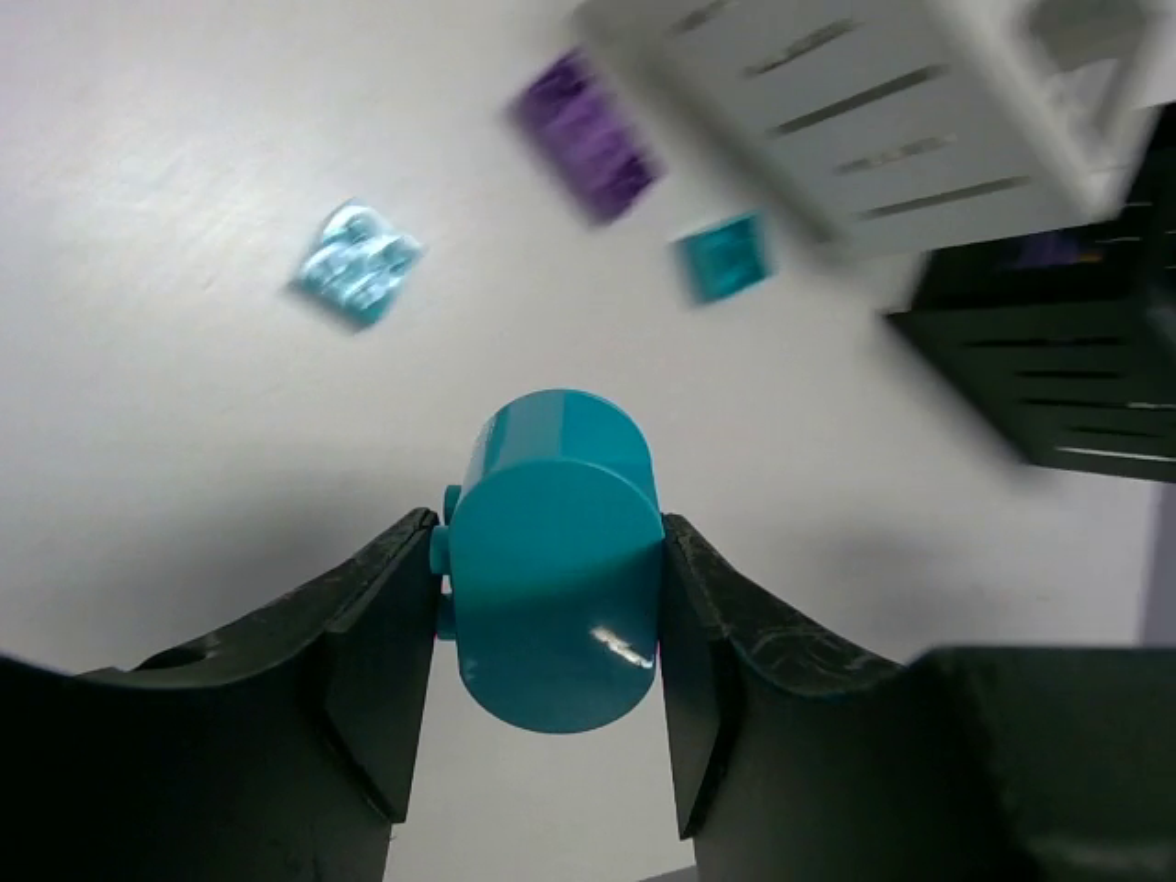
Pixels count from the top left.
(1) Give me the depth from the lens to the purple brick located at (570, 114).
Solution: 28.7 centimetres from the camera.
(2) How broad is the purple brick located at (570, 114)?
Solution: Close to 3.2 centimetres.
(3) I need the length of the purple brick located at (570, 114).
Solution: 6.2 centimetres, roughly.
